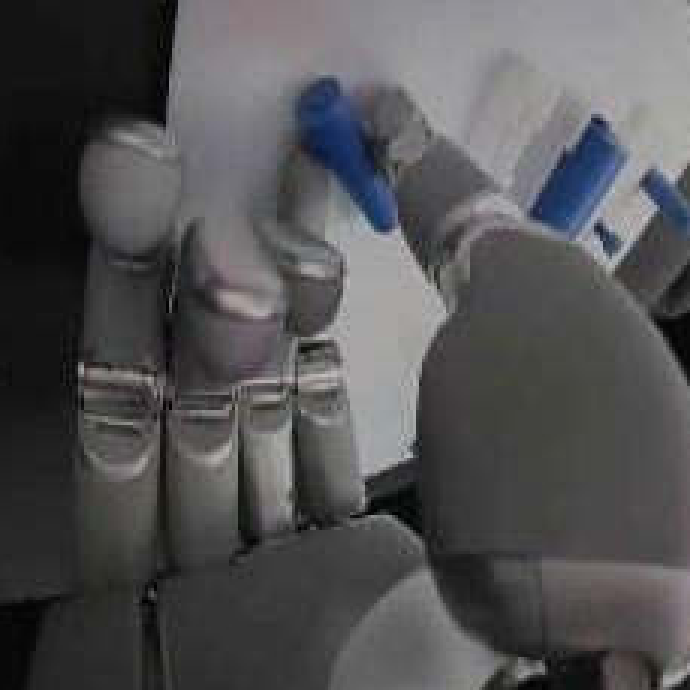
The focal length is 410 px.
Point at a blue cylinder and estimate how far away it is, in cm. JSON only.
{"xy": [329, 131], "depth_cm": 11.4}
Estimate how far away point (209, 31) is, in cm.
9.1
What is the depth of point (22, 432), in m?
0.143
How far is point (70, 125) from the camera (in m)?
0.090
